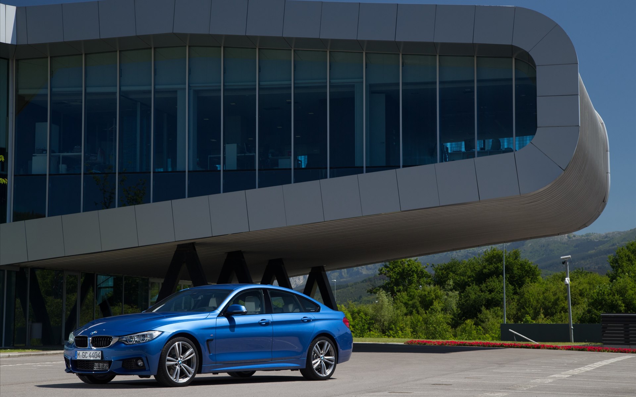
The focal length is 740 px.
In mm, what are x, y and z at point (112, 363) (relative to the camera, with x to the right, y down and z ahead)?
(-2627, 2115, 9438)

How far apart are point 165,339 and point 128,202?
55.6ft

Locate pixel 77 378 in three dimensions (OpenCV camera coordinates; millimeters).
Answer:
(-3687, 2758, 11312)

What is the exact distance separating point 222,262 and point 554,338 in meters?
21.1

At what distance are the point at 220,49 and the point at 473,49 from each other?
875 cm

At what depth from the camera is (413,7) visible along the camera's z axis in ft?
78.2

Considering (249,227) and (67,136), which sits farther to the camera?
(67,136)

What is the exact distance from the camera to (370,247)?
102 ft

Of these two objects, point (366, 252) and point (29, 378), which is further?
point (366, 252)

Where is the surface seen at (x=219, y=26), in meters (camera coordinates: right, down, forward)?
(-3.33, -5.79, 24.88)

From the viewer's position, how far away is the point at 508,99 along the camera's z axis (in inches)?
954

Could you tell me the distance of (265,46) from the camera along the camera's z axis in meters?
25.6

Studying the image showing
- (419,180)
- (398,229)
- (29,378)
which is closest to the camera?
(29,378)

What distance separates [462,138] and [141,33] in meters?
11.4

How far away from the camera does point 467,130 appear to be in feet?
80.1

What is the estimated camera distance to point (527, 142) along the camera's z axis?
2383 centimetres

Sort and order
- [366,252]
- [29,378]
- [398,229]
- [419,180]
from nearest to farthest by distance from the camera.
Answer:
[29,378] → [419,180] → [398,229] → [366,252]

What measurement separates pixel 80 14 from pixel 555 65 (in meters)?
15.8

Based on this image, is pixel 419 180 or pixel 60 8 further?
pixel 60 8

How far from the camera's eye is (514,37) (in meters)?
23.1

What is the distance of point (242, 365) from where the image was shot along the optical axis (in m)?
10.4

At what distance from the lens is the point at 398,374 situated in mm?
12969

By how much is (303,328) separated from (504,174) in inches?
462
